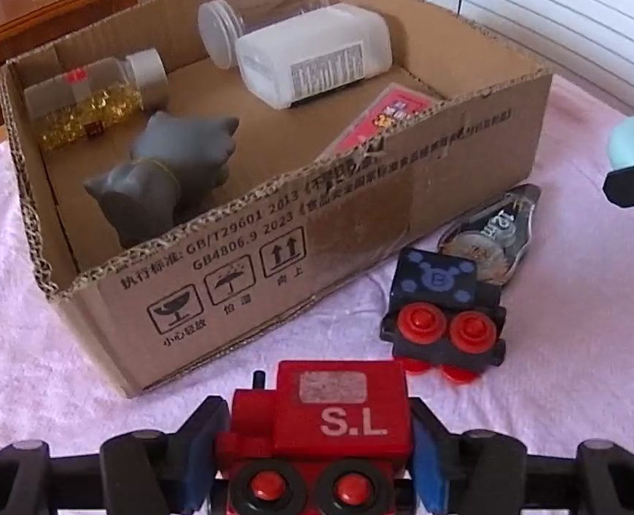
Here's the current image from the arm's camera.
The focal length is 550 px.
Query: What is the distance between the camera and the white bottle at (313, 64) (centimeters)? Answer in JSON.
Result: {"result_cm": 31.4}
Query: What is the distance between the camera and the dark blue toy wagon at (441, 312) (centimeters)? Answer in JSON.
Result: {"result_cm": 22.1}
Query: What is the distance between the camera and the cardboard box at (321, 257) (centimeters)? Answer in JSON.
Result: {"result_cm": 23.5}
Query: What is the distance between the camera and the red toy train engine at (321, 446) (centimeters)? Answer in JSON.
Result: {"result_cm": 11.8}
